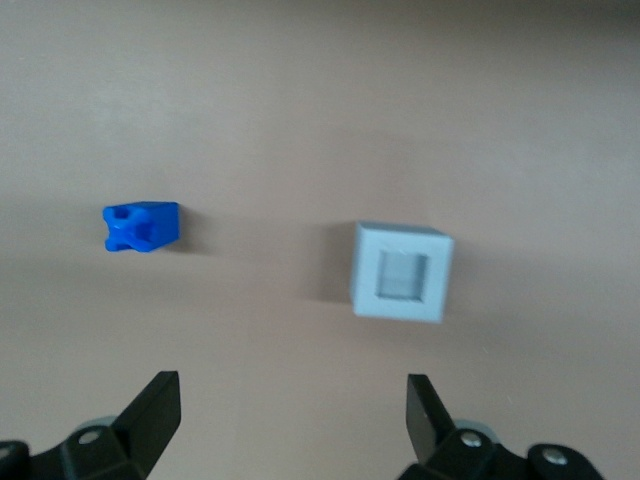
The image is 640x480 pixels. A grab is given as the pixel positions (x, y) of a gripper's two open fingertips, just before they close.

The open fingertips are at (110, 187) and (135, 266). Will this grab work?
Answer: Yes

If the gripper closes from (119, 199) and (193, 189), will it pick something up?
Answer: No

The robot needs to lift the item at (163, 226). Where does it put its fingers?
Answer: [[107, 193], [166, 258]]

